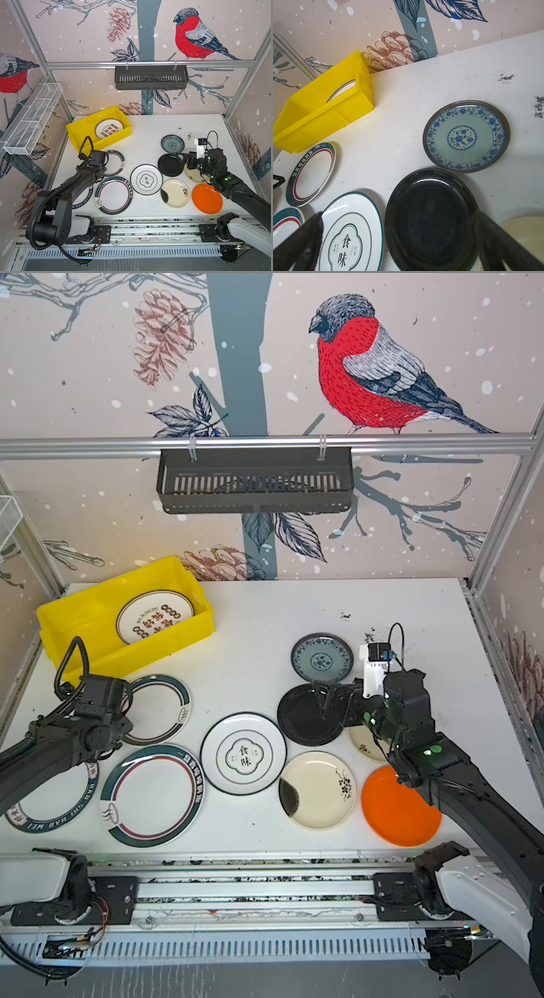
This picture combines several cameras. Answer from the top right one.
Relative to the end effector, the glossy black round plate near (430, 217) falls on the right.
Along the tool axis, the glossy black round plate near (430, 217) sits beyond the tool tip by 4.0 inches.
